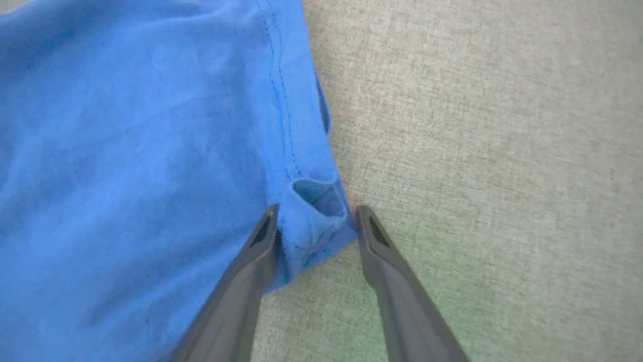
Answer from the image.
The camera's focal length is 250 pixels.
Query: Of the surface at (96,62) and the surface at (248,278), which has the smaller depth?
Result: The surface at (248,278).
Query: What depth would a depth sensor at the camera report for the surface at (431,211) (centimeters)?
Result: 10.5 cm.
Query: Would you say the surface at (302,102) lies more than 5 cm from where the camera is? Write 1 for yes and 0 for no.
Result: 1
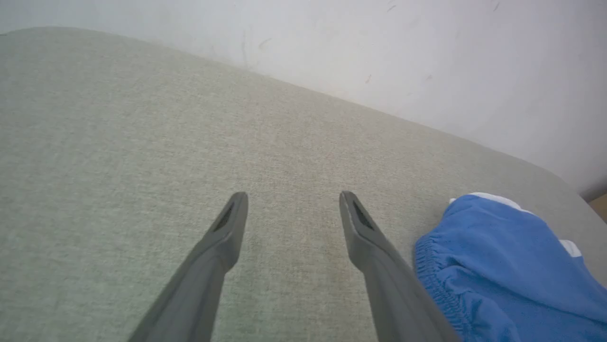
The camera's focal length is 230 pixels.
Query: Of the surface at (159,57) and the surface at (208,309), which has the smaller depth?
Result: The surface at (208,309).
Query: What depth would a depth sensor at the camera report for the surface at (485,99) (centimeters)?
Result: 53.9 cm.
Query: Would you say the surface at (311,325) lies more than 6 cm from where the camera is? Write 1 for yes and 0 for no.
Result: 1
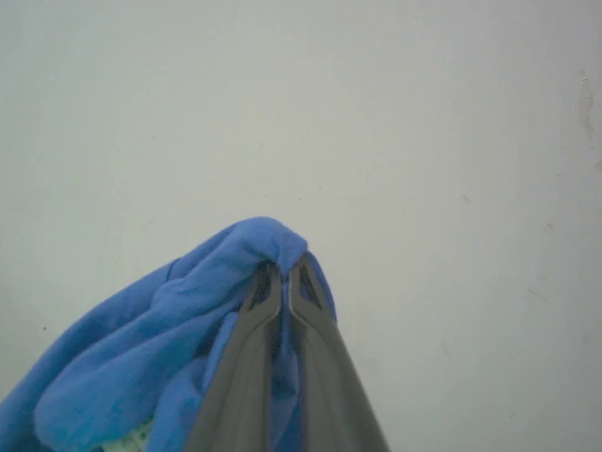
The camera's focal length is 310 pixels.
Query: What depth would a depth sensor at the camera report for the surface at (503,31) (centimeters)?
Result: 38.1 cm.
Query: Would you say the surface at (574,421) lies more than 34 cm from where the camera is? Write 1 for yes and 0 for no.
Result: 1
